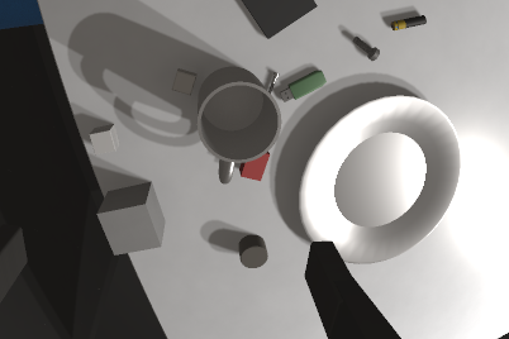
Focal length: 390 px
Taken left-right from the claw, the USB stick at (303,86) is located 12.5 cm right.
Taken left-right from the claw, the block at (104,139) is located 8.8 cm left.
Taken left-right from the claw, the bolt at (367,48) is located 19.6 cm right.
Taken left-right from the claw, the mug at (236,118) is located 5.3 cm right.
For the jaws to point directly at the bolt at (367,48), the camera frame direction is up.
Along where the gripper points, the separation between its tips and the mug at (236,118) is 29.0 cm.
